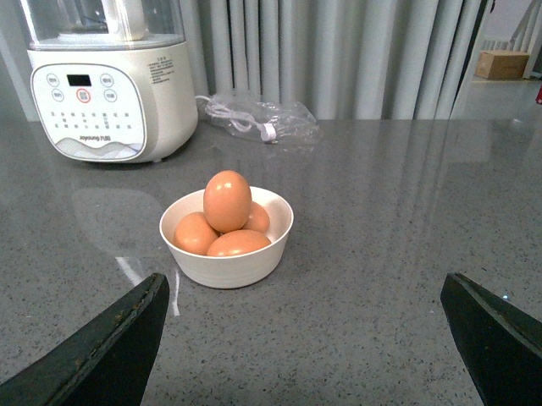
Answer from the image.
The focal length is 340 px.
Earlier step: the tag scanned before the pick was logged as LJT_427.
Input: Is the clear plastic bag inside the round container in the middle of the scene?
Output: No, the plastic bag is lying on the table near the curtain.
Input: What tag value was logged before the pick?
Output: The tag logged before the pick was LJT_427.
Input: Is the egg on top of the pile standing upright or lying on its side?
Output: Standing upright
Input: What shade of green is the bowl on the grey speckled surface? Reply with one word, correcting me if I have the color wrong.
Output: White
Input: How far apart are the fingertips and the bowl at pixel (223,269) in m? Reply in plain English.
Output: The bowl at pixel (223,269) is located 0.170 m from the end effector's fingertips.
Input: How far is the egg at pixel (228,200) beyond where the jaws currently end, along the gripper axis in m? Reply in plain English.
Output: The forward distance from the fingertips along the tool axis to the egg at pixel (228,200) is 0.170 m.
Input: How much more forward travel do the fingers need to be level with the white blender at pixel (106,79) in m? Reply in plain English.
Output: In the pointing direction, the distance still to close between the jaws and the white blender at pixel (106,79) is 0.370 m.
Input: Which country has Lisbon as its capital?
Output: Portugal
